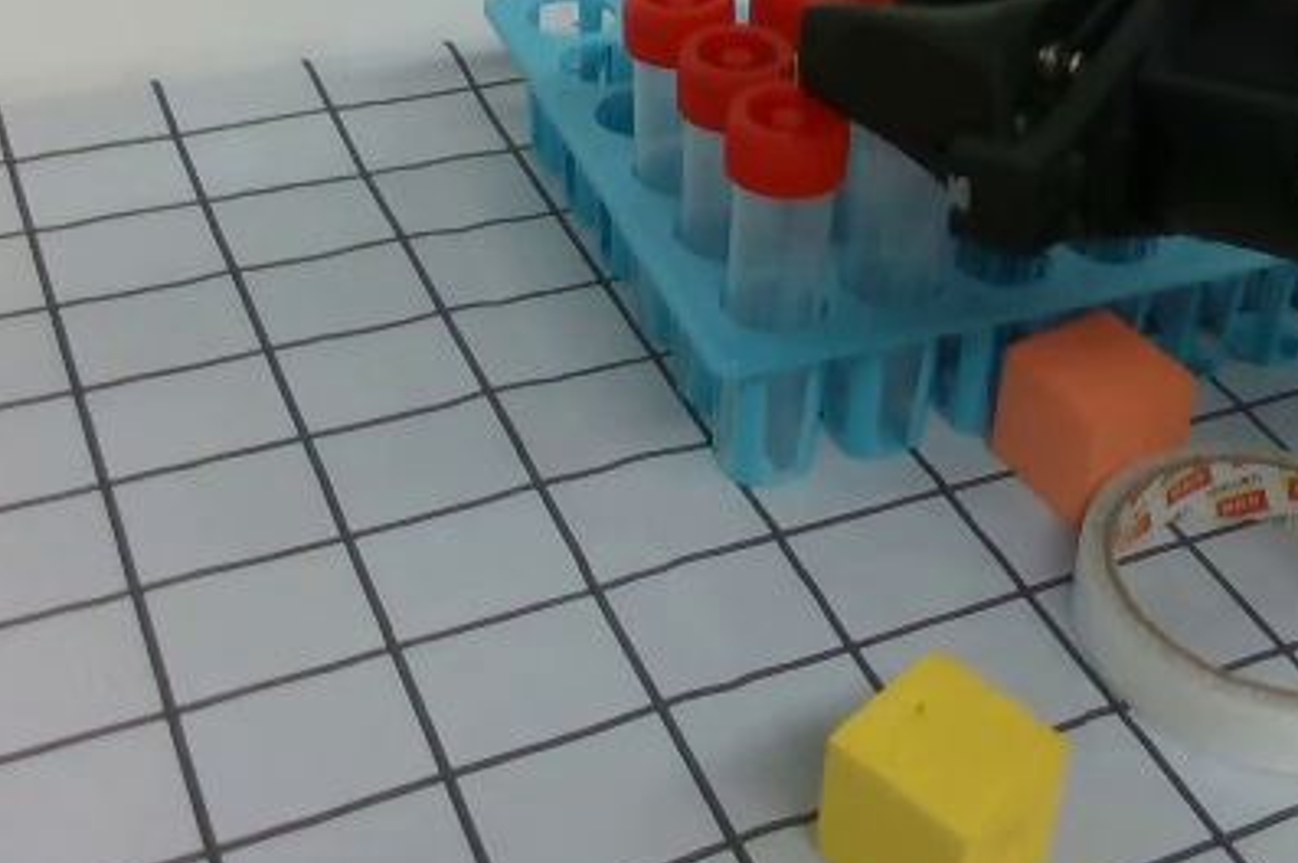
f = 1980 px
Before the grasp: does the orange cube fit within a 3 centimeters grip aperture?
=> No
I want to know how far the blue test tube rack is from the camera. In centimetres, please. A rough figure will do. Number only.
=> 50
